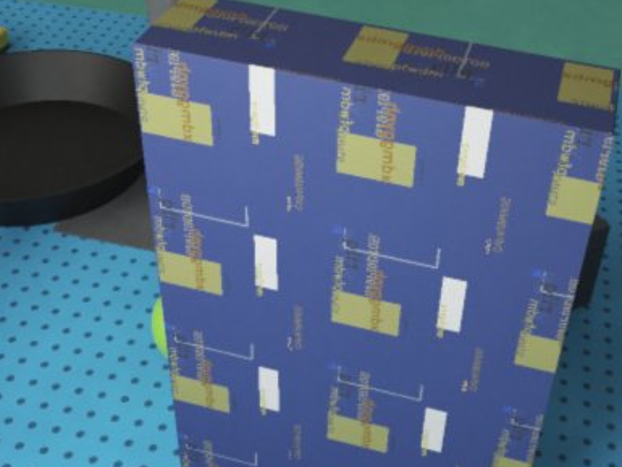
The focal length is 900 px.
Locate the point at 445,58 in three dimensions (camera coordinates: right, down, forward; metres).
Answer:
(0.057, -0.074, 0.377)

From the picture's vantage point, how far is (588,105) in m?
0.350

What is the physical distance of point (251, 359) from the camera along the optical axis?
0.485m

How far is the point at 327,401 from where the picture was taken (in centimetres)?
48.7

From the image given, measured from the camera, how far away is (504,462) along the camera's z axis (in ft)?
1.551

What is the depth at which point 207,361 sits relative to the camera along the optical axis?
1.632ft

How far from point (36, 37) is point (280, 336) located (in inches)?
26.25

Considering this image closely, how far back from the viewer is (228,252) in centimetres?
44.1

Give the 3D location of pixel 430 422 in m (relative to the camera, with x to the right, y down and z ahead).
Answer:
(0.062, 0.098, 0.471)

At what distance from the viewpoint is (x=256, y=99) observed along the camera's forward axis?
379 millimetres

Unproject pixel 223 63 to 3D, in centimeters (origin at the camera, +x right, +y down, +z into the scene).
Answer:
(-3.6, -7.0, 37.3)

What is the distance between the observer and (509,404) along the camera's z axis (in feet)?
1.458

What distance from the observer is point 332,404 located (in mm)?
487
